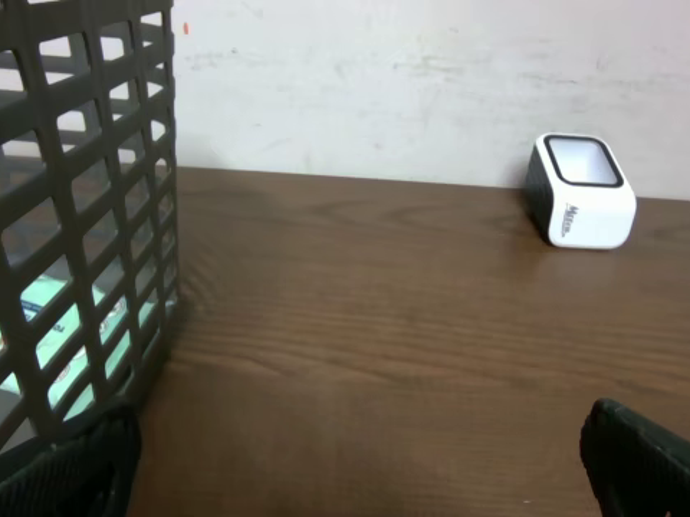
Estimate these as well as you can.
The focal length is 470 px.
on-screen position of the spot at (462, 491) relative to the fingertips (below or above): below
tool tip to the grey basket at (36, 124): 5.0 inches
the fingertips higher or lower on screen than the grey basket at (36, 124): lower
